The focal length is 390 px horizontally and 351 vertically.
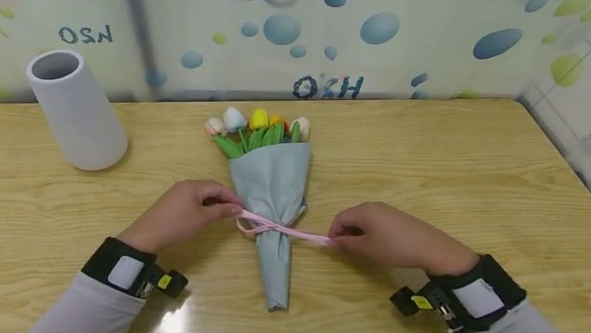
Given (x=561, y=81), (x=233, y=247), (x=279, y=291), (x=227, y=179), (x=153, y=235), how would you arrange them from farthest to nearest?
1. (x=561, y=81)
2. (x=227, y=179)
3. (x=233, y=247)
4. (x=279, y=291)
5. (x=153, y=235)

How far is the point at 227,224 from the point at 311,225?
115 mm

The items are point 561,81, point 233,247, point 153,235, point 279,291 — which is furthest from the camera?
point 561,81

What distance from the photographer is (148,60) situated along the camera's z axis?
59.2 centimetres

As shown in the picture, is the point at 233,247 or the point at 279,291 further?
the point at 233,247

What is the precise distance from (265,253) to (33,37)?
0.49 m

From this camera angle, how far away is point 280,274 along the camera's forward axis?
1.588 feet

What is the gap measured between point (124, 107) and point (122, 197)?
8.09 inches

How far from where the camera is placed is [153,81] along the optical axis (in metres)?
0.63

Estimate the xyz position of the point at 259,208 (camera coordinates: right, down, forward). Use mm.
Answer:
(-48, 61, 520)

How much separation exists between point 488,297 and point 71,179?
54.2 centimetres

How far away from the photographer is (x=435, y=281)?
44.2 centimetres

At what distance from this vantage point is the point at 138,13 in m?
0.51

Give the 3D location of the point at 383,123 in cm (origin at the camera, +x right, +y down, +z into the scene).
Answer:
(15.0, -8.4, 69.8)

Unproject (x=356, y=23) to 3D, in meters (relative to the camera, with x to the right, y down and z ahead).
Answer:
(0.093, -0.245, 0.594)

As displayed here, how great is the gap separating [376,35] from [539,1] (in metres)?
0.21

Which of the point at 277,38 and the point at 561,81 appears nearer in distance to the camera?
the point at 277,38

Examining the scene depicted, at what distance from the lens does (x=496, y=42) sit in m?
0.62

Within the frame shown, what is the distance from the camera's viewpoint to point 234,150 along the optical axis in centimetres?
58.6

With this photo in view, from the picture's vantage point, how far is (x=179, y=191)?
0.45 metres

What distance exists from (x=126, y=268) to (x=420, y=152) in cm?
48.9

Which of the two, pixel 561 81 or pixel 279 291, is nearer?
pixel 279 291

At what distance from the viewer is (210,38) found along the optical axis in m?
0.59
